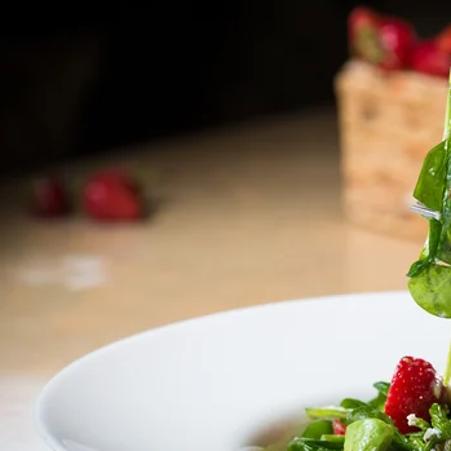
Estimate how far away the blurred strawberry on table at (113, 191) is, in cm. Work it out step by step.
Endpoints: (82, 194), (143, 195)
Physical size ≈ 3.1 cm
Apparent size = √((143 - 82)² + (195 - 194)²) = 61 px
Focal length ≈ 2020 px
Depth = focal length × physical size / apparent size = 2020 × 3.1 / 61 = 102.7 cm
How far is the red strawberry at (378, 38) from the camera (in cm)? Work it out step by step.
Endpoints: (347, 24), (415, 47)
Physical size ≈ 3.5 cm
Apparent size = √((415 - 347)² + (47 - 24)²) = 72 px
Depth = focal length × physical size / apparent size = 2020 × 3.5 / 72 = 98.2 cm
